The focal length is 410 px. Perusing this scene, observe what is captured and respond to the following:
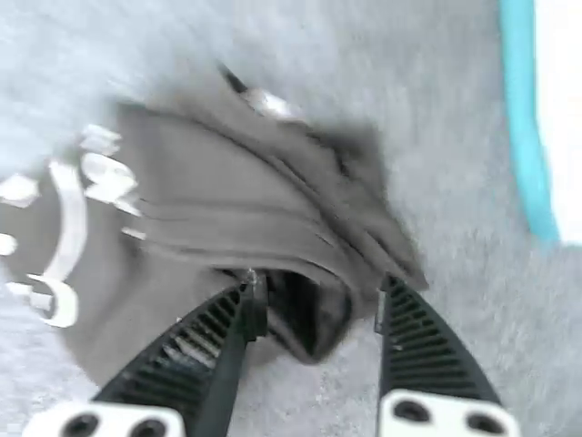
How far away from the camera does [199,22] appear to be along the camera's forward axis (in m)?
0.177

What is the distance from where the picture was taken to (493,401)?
0.255 ft

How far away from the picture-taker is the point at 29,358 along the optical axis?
0.219m

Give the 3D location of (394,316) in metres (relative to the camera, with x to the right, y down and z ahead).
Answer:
(0.029, 0.026, 0.107)

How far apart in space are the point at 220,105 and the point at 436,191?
0.112 metres

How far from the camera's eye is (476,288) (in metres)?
0.220

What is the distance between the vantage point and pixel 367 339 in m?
0.226

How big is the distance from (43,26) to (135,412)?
0.560ft

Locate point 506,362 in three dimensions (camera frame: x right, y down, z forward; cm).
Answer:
(12.7, 8.4, 23.4)

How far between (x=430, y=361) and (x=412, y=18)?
0.149m

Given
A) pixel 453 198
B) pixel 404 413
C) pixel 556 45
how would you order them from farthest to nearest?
pixel 453 198, pixel 556 45, pixel 404 413

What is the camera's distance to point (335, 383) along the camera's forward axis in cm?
23.3

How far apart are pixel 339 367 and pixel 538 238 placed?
12.4 cm

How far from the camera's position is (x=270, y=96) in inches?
7.37

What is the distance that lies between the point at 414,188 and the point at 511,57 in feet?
0.223

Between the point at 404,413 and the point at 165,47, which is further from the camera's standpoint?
the point at 165,47

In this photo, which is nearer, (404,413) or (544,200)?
(404,413)

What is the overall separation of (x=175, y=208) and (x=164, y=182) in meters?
0.012

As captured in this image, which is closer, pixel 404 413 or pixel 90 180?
pixel 404 413

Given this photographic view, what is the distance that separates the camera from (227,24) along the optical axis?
0.177 meters

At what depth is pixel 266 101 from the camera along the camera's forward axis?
18.8 centimetres

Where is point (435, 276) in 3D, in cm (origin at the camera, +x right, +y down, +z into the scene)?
(8.1, 3.2, 21.7)

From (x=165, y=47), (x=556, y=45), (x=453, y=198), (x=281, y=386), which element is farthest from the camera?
(x=281, y=386)
